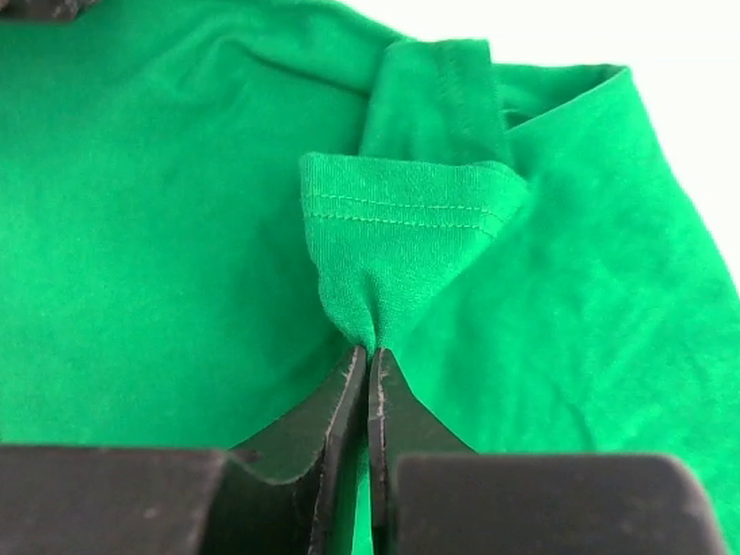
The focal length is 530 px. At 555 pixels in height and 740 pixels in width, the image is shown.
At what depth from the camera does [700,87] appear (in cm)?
23.3

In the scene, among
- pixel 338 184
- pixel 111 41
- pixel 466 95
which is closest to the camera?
pixel 338 184

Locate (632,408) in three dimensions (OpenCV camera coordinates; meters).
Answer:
(0.115, 0.057, 0.223)

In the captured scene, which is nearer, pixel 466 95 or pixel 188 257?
pixel 466 95

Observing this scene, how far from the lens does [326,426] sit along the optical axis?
0.090 m

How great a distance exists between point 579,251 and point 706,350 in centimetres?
7.1

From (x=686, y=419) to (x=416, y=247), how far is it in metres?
0.157

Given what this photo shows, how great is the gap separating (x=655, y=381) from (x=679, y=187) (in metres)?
0.084

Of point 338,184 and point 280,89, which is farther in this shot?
point 280,89

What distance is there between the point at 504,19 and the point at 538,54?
2.1cm

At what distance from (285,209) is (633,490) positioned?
20.7 cm

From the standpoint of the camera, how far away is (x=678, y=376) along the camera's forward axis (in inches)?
8.69

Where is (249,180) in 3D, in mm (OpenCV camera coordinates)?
(-51, -41, 229)

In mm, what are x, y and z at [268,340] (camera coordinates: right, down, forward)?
(-44, 28, 230)

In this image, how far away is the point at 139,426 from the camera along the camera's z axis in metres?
0.232

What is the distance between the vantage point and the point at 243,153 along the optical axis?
0.751ft

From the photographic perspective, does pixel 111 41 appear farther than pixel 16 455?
Yes

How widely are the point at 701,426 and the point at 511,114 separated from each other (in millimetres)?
158

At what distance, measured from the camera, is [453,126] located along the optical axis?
20.5 cm

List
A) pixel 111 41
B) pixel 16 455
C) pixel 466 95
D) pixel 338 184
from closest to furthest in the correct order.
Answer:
pixel 16 455 < pixel 338 184 < pixel 466 95 < pixel 111 41

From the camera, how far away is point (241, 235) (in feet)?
0.757

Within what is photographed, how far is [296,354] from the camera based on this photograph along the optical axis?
229 millimetres

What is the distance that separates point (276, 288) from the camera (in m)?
0.230
